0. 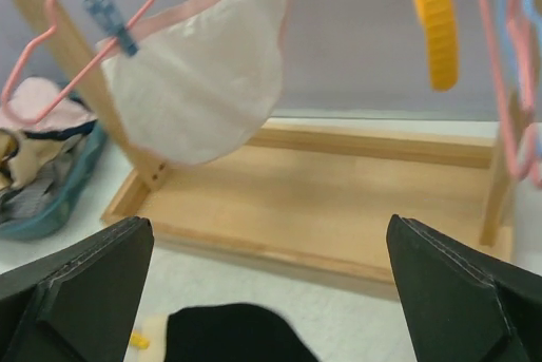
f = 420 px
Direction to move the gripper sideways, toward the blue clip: left.
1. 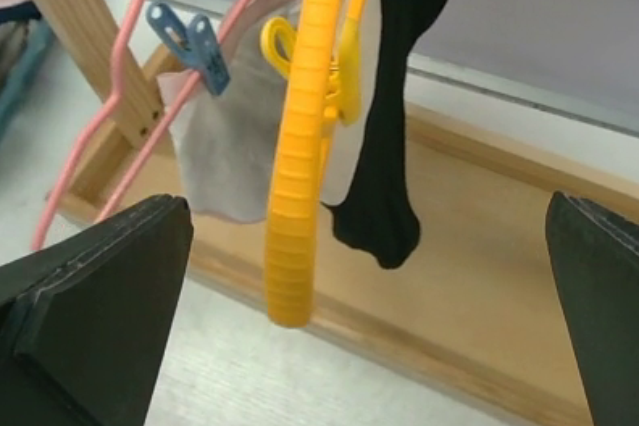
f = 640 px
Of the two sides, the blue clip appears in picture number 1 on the left.
